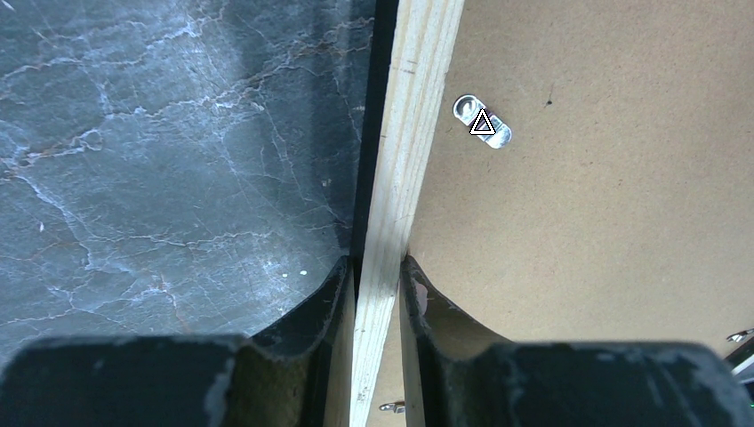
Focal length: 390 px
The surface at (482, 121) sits 0.065m from the gripper's fingertips.
